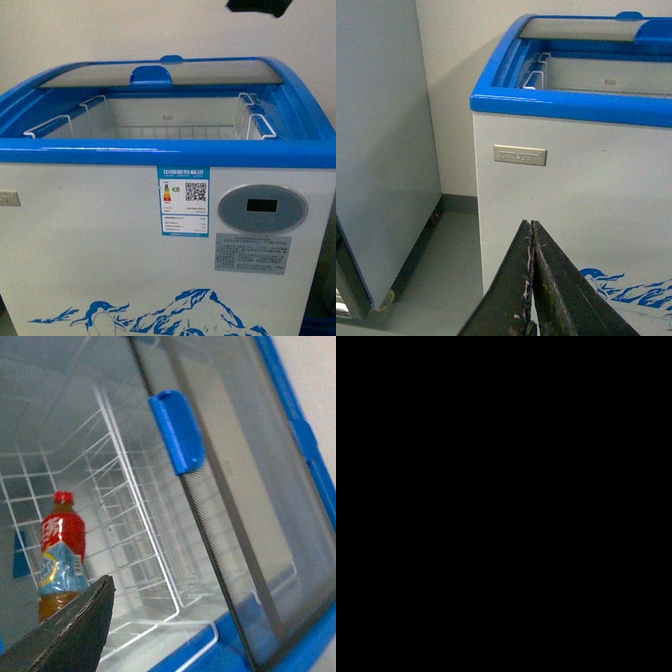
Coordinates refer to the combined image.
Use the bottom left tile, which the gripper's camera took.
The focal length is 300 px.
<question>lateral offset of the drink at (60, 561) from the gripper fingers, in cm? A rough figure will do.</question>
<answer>21 centimeters left</answer>
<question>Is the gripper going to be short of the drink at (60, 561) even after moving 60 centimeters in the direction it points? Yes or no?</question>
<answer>no</answer>
